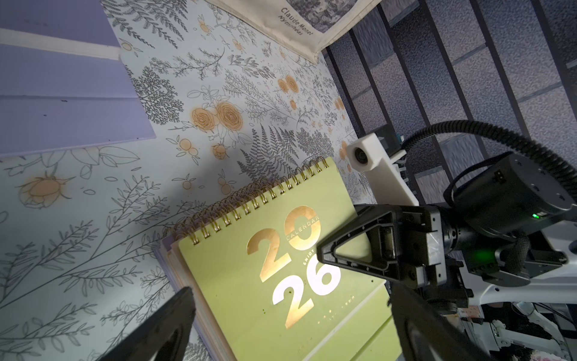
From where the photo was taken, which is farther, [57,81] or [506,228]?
[506,228]

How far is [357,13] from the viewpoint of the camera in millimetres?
453

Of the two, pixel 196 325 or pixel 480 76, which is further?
pixel 480 76

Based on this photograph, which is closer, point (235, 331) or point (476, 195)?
point (235, 331)

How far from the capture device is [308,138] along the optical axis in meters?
0.42

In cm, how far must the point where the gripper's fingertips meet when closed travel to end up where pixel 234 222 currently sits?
8.6

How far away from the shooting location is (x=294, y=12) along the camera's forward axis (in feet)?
1.25

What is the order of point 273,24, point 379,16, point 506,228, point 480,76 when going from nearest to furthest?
point 506,228 → point 273,24 → point 480,76 → point 379,16

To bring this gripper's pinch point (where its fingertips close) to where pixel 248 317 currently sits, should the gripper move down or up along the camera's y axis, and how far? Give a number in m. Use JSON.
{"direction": "down", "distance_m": 0.052}

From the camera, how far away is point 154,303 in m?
0.16

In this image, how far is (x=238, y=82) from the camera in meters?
0.31

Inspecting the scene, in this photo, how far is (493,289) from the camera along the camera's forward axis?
326mm

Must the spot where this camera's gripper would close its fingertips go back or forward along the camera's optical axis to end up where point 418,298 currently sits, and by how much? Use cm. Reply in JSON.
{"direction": "back", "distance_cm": 1.7}

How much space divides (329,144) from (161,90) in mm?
358

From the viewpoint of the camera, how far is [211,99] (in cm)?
26.1

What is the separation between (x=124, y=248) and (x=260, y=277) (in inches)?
4.16

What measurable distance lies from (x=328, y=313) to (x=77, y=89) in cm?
27.6

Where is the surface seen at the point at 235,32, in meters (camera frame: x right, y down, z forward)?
(-0.095, -0.231, 0.342)

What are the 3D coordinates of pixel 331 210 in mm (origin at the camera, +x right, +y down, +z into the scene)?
(41, 29, 203)

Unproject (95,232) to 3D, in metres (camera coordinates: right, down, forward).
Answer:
(-0.140, 0.036, 0.145)

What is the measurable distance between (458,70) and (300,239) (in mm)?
650

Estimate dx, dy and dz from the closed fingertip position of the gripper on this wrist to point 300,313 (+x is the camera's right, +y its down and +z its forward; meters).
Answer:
(0.008, 0.062, 0.086)

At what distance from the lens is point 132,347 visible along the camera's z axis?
2.49 inches

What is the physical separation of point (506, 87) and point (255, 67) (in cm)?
61.6

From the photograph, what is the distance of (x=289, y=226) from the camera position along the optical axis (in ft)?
0.61

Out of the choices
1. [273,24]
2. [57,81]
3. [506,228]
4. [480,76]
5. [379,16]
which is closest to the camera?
[57,81]

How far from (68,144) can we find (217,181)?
117mm
